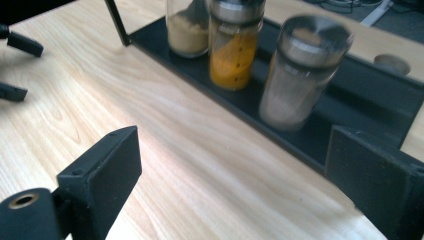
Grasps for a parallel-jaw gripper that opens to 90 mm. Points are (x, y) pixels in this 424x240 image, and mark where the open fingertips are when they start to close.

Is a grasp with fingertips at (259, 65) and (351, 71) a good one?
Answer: Yes

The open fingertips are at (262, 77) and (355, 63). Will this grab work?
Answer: Yes

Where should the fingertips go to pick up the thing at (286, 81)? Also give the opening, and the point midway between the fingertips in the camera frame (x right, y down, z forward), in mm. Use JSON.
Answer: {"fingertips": [[263, 49], [349, 75]], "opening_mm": 77, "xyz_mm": [83, -52, 194]}

